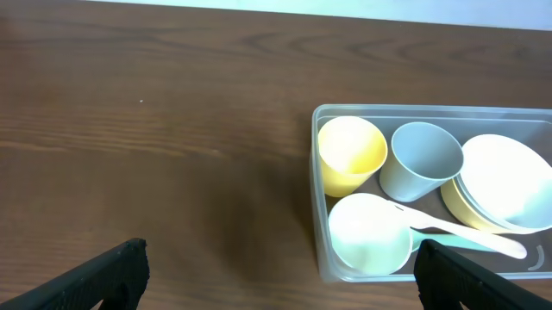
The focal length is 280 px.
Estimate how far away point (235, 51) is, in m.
0.498
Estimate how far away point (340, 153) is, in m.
0.368
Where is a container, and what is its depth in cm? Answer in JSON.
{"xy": [523, 124], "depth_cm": 34.2}
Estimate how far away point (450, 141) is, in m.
0.309
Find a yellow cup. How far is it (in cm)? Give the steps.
Position in the image: (351, 139)
Endpoints: (348, 116), (357, 186)
Span in pixels = √((357 − 348)² + (186 − 116)²) = 71 px
Real span ≈ 8.0 cm
Distance from the camera = focal length × real span / span in pixels = 280 × 8.0 / 71 = 31.5 cm
